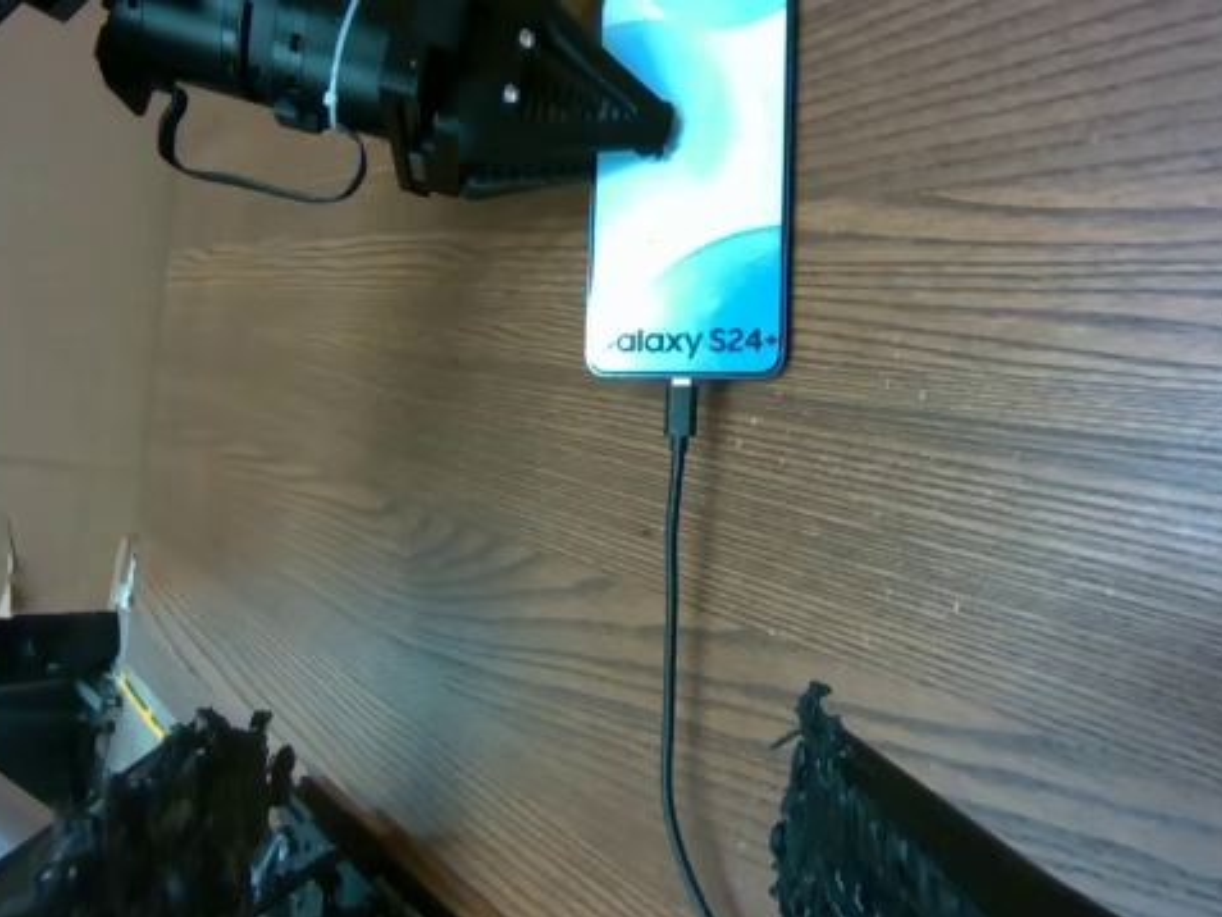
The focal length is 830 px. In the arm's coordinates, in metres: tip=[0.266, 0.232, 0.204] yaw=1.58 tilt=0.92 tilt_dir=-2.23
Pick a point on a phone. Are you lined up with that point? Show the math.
Phone: at (690, 208)
Going straight down, the gripper lands at: (1060, 622)
Gap right in the picture ≈ -0.119 m
Gap up in the picture ≈ 0.154 m
Picture right, in the arm's axes = (cos(yaw), sin(yaw)) = (cos(1.58), sin(1.58)) = (-0.009, 1.000)
Picture up, in the arm's axes = (-sin(yaw), cos(yaw)) = (-1.000, -0.009)
Move = gap right × picture right + gap up × picture up = -0.119 × (-0.009, 1.000) + 0.154 × (-1.000, -0.009) = (-0.153, -0.120) m
Target = tip + move = (0.266, 0.232) + (-0.153, -0.120) = (0.113, 0.112) m
Distance to move = √((-0.153)² + (-0.120)²) = 0.194 m
Lined up (within 0.02 m)? 0.194 ≥ 0.02, so no
